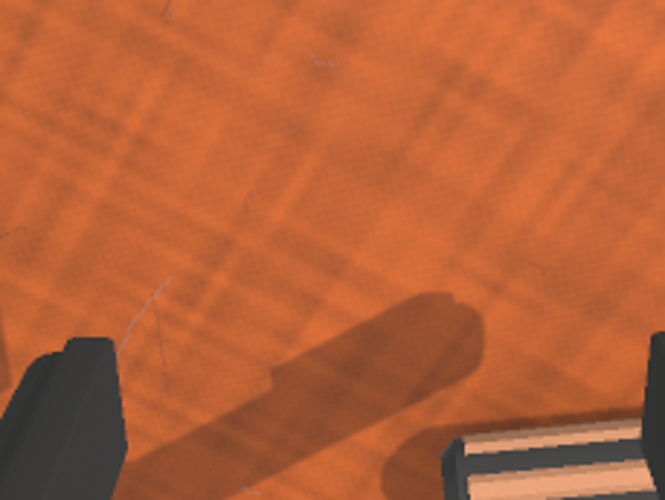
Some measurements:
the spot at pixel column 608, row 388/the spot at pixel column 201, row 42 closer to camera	spot at pixel column 201, row 42
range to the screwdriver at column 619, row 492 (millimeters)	201
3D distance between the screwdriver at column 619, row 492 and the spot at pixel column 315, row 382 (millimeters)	63
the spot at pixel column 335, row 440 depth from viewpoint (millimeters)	223
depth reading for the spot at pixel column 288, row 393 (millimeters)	218
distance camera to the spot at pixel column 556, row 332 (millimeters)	208
